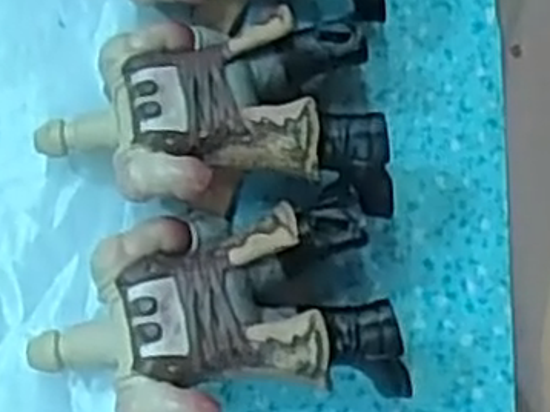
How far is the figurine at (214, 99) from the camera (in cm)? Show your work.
Opposite edges: (34, 132), (388, 143)
Real span ≈ 6.3 cm
Apparent span = √((388 - 34)² + (143 - 132)²) = 354 px
Focal length ≈ 1060 px
Depth = focal length × real span / apparent span = 1060 × 6.3 / 354 = 18.9 cm
